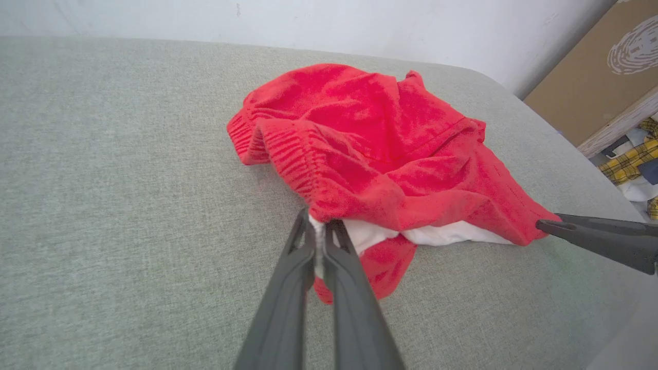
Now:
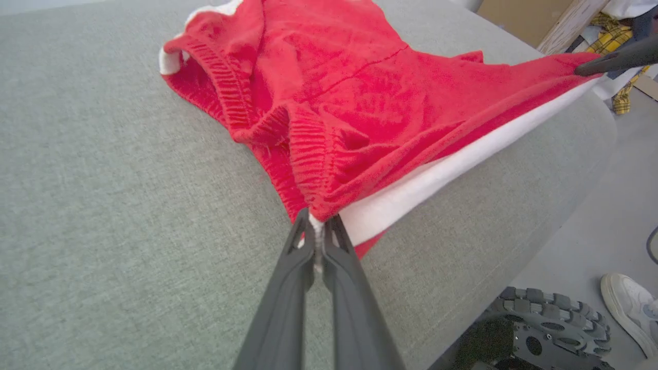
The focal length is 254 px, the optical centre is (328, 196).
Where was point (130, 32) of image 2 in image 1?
[223, 96]
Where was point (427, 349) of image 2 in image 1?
out of view
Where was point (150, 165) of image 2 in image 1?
[230, 260]
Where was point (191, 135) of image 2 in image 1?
[271, 231]
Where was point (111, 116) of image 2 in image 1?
[200, 196]
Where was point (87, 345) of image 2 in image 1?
out of view
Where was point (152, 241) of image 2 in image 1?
[221, 351]
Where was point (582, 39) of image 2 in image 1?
[627, 139]
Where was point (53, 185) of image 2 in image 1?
[136, 267]
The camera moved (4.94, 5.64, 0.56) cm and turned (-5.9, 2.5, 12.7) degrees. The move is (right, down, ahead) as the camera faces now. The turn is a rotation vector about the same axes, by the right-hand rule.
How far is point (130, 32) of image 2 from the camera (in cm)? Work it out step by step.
Match in image 1: (223, 96)
Lens distortion: too large to triangulate
Estimated depth ≈ 22.6 cm
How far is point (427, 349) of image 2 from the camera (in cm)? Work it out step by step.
Match in image 1: out of view, so can't triangulate
Estimated depth ≈ 14.9 cm
